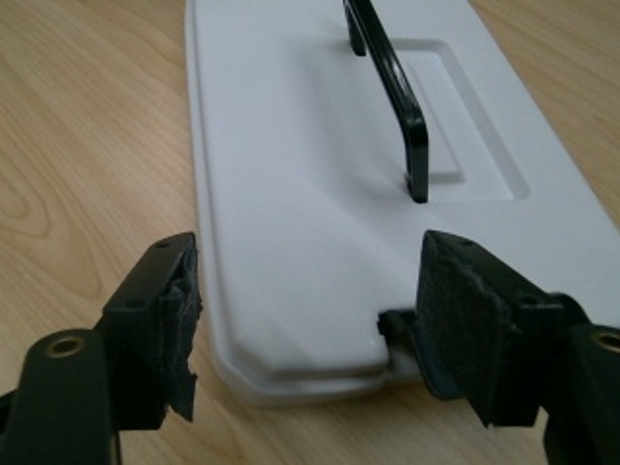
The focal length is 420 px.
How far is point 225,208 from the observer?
0.160m

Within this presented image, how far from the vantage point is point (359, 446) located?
15.6 centimetres

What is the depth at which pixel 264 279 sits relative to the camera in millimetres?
148

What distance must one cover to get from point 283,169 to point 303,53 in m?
0.081

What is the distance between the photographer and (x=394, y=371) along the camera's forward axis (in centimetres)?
14.7

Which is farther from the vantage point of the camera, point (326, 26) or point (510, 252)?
point (326, 26)

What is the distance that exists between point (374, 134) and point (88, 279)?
0.461 feet

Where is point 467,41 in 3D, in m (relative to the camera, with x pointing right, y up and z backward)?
(0.091, 0.112, -0.254)

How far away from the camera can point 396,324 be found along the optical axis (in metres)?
0.144

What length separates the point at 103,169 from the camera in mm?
188

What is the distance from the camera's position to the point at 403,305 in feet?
0.507

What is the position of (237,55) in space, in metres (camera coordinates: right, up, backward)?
(-0.037, 0.090, -0.210)

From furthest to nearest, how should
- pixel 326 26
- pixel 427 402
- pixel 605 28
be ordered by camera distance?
pixel 605 28 → pixel 326 26 → pixel 427 402

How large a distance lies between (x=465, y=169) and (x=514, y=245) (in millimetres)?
44

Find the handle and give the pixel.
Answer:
(392, 88)

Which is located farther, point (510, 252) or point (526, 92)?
point (526, 92)

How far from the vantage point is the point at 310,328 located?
0.142 metres

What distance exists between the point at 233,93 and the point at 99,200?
78 millimetres
